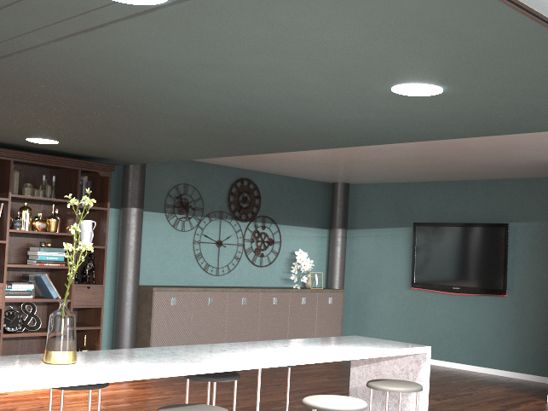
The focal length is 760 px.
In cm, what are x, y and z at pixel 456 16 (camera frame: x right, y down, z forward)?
(61, -63, 253)

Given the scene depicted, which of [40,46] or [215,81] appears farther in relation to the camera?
[215,81]

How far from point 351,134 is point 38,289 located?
372 centimetres

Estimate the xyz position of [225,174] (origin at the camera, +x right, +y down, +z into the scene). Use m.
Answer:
(-0.56, -0.36, 8.89)

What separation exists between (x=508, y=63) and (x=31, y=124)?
11.8 feet

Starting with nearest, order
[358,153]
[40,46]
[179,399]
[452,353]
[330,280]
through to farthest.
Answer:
[40,46], [179,399], [358,153], [452,353], [330,280]

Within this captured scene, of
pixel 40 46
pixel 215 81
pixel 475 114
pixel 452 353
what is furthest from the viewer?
pixel 452 353

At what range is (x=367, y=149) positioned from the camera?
6924 mm

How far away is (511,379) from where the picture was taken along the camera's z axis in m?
8.07

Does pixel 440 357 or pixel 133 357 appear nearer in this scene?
pixel 133 357

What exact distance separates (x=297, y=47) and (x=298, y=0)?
548mm

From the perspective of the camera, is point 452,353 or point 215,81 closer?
point 215,81

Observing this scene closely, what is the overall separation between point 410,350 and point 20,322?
3.78 meters

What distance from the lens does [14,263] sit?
6874 mm

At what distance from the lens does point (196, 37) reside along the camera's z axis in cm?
299

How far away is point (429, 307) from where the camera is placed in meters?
9.05

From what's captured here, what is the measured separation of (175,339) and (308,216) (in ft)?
9.13

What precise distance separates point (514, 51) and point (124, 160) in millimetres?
5029

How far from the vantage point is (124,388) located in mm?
6488

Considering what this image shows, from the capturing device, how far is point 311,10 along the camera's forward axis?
2578mm

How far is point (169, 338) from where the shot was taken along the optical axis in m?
7.81

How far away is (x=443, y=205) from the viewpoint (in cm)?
904

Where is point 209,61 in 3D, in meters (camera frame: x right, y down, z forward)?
(-0.28, -0.62, 3.36)
